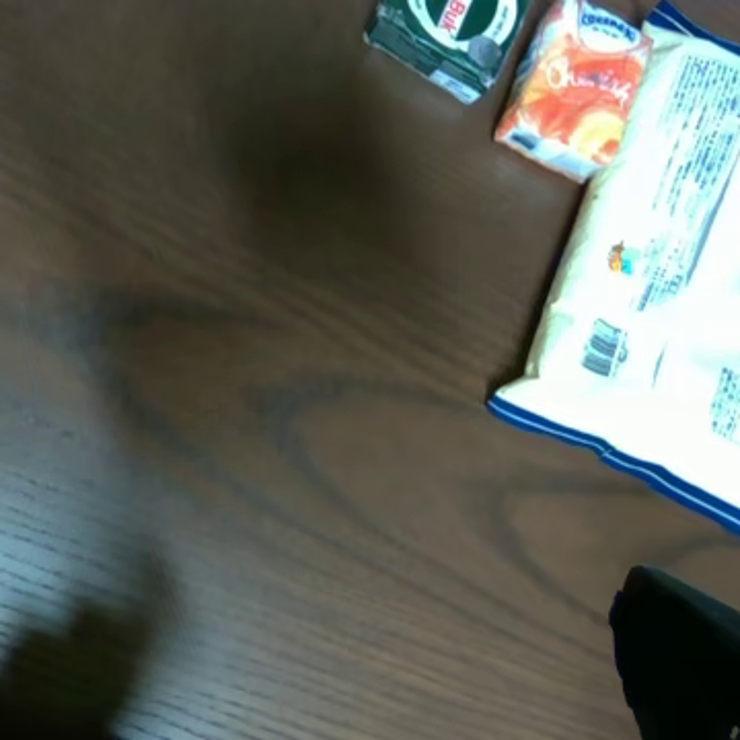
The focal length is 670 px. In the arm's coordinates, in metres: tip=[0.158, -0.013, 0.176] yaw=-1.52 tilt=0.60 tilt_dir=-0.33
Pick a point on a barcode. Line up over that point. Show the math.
Barcode: pixel (603, 352)
Where the gripper would land: (170, 493)
Gap right in the image ≈ 0.185 m
Gap up in the image ≈ 0.062 m
Image right, in the arm's axes = (cos(yaw), sin(yaw)) = (cos(-1.52), sin(-1.52)) = (0.051, -0.999)
Image up, in the arm's axes = (-sin(yaw), cos(yaw)) = (0.999, 0.051)
Move = gap right × image right + gap up × image up = 0.185 × (0.051, -0.999) + 0.062 × (0.999, 0.051) = (0.071, -0.182) m
Target = tip + move = (0.158, -0.013) + (0.071, -0.182) = (0.229, -0.195) m
Distance to move = √(0.071² + (-0.182)²) = 0.195 m
Already lined up (within 0.02 m)? 0.195 ≥ 0.02, so no
